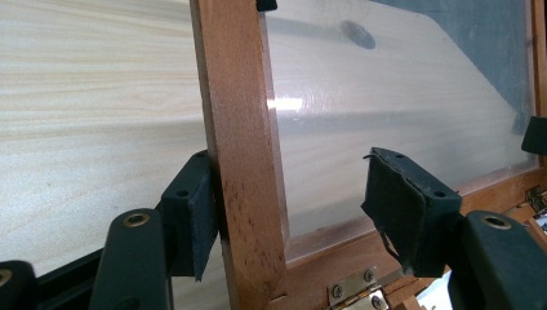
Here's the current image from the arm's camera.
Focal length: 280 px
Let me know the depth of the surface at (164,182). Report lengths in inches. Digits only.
5.7
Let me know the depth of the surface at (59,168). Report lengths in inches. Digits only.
5.1
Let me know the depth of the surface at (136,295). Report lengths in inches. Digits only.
1.8
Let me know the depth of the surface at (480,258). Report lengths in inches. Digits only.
2.2
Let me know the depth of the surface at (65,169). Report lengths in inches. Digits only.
5.1
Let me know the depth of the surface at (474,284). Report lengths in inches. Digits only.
2.4
